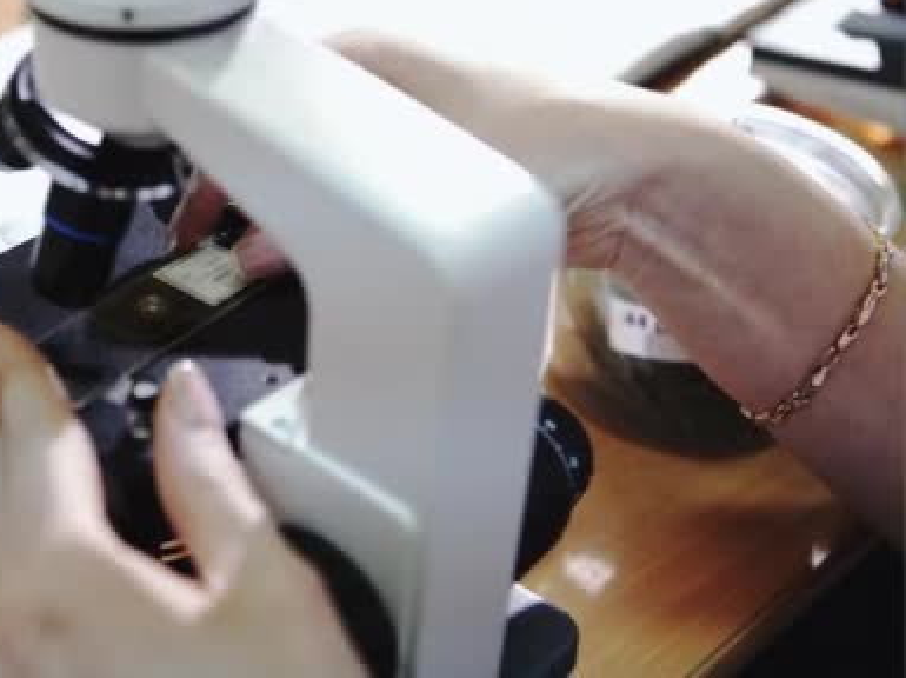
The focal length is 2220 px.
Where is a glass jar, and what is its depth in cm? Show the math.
Position in the image: (653, 347)
Endpoints: (613, 427), (843, 137)
Size in pixels = √((843 - 613)² + (427 - 137)²) = 370 px
Real size ≈ 11.2 cm
Depth = focal length × real size / size in pixels = 2220 × 11.2 / 370 = 67.2 cm
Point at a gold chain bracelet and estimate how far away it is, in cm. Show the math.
Position in the image: (834, 347)
Endpoints: (775, 424), (890, 243)
Size in pixels = √((890 - 775)² + (424 - 243)²) = 214 px
Real size ≈ 6.0 cm
Depth = focal length × real size / size in pixels = 2220 × 6.0 / 214 = 62.2 cm
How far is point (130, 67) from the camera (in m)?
0.514
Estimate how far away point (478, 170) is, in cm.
49.0
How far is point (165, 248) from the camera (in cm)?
60.5
